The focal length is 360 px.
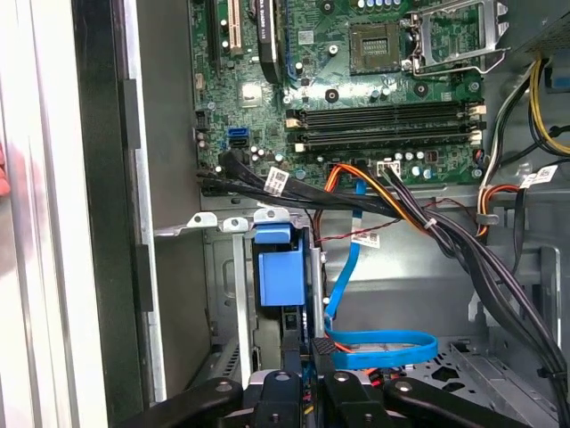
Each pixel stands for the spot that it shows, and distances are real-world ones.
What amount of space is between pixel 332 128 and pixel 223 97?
0.099m

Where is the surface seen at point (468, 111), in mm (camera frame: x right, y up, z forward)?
(149, 86, 283)

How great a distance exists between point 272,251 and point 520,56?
0.837 ft

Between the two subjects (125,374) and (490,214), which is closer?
(125,374)

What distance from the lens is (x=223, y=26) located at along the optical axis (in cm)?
29.6

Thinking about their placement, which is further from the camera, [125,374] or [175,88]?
[175,88]

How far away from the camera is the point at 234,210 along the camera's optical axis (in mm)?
325

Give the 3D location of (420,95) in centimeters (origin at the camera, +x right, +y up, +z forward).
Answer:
(11.6, 10.3, 29.6)

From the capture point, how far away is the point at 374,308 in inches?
12.88

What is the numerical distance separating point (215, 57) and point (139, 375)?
0.819ft

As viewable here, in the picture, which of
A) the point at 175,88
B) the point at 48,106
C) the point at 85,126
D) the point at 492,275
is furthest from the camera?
the point at 48,106

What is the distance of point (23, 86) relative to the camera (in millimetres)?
341

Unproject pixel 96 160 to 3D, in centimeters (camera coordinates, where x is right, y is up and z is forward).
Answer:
(-8.4, 2.6, 15.8)

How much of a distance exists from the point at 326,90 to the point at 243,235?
0.597ft

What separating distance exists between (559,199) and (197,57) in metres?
0.289

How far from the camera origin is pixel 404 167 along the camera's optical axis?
0.299m

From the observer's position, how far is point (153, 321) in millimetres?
167

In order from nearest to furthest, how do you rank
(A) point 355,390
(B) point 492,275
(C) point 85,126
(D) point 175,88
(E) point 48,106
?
(A) point 355,390
(C) point 85,126
(B) point 492,275
(D) point 175,88
(E) point 48,106

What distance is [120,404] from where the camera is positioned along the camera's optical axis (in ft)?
0.536

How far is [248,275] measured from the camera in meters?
0.180

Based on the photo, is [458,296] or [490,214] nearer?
[490,214]

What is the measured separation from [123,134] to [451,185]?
262 millimetres

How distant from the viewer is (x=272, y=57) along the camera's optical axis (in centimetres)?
23.9
